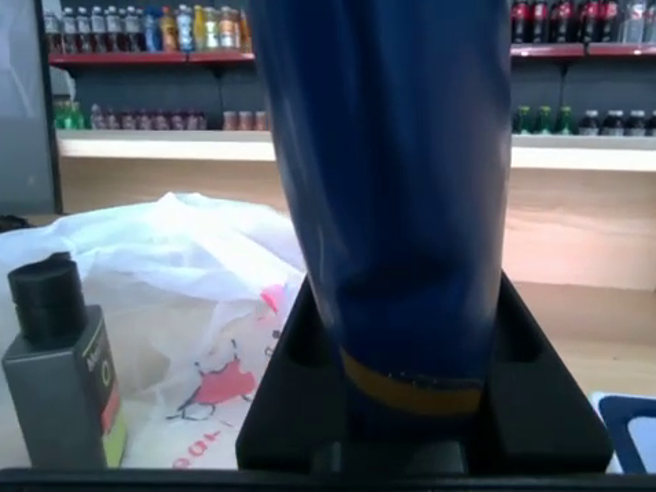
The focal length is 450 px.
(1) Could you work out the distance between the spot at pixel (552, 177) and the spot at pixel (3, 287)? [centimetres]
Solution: I'd say 48.5 cm.
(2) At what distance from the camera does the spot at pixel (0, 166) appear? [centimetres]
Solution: I'd estimate 49.0 cm.
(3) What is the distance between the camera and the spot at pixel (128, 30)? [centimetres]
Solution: 155.7 cm.
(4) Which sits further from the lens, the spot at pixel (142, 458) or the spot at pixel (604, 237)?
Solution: The spot at pixel (604, 237) is deeper.
